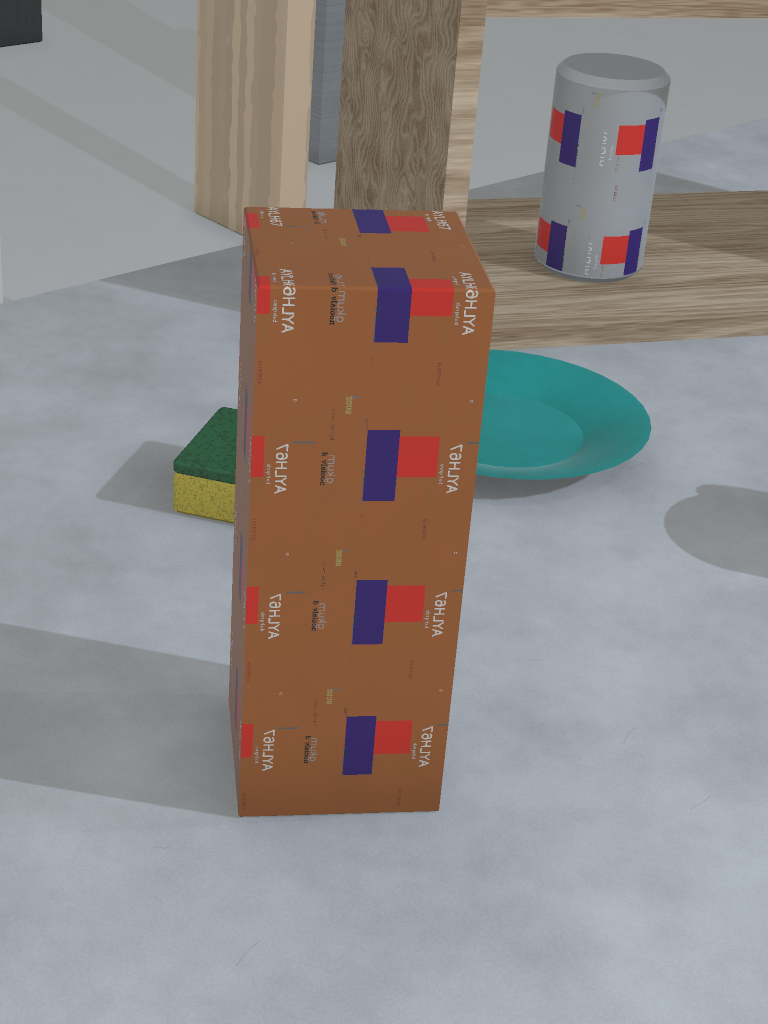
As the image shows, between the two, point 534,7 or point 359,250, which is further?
point 534,7

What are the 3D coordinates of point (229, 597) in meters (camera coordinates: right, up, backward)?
(-0.065, -0.036, -0.708)

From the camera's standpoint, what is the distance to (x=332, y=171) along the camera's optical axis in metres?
3.26

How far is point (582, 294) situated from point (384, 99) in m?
0.16

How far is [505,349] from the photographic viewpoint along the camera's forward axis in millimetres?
951

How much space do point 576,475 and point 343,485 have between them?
0.29 meters

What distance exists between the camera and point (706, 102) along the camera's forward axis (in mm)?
3878

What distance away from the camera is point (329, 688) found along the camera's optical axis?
0.56 metres

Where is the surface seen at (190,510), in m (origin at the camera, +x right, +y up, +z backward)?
(-0.087, 0.001, -0.762)

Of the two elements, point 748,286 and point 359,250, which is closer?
point 359,250

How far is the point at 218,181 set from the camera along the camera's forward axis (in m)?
2.92

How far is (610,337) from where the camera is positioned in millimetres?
967

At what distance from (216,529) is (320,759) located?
201 mm

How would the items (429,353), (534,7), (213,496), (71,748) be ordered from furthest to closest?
1. (534,7)
2. (213,496)
3. (71,748)
4. (429,353)

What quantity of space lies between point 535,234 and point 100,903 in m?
0.64

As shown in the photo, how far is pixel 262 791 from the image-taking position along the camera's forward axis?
1.908 ft

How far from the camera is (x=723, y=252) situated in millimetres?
1076
